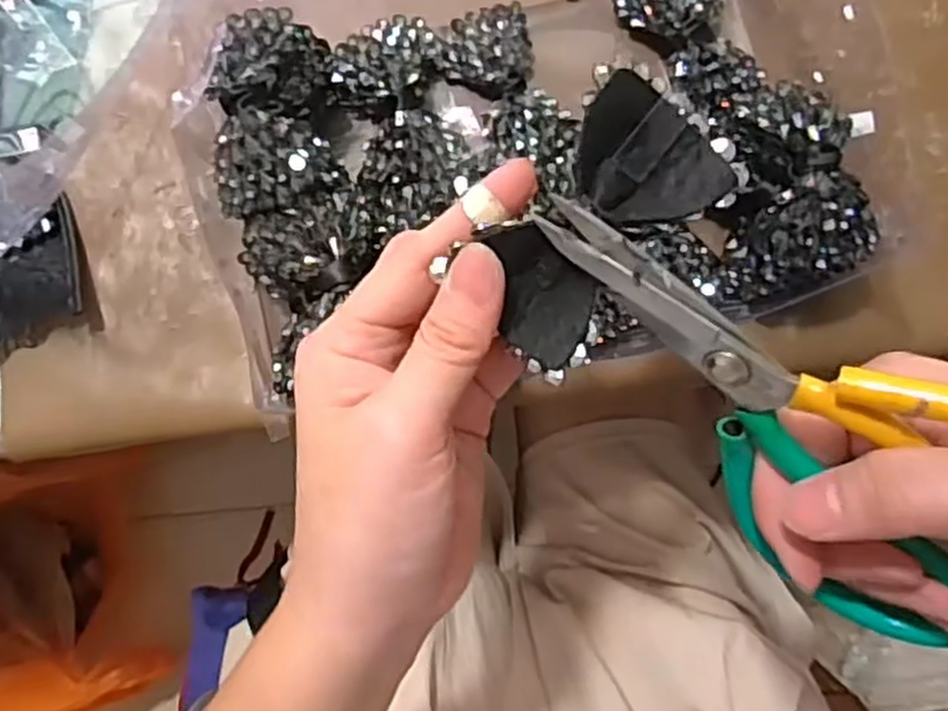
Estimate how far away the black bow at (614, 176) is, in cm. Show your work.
Endpoints: (685, 113), (504, 336)
True span ≈ 8.6 cm
Apparent span = √((685 - 504)² + (336 - 113)²) = 287 px
Focal length ≈ 790 px
Depth = focal length · true span / apparent span = 790 · 8.6 / 287 = 23.7 cm
